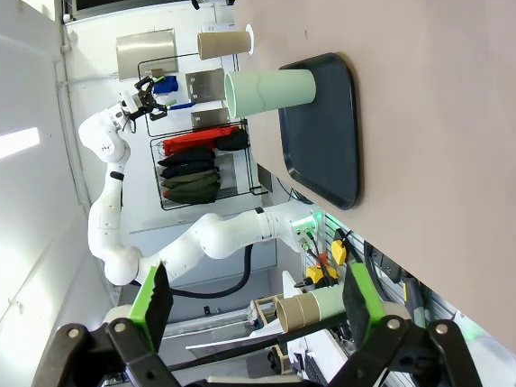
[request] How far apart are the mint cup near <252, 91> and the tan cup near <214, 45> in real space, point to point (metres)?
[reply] 0.449 m
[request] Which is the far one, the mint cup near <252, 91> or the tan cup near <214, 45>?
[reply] The tan cup
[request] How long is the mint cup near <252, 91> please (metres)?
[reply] 0.171 m
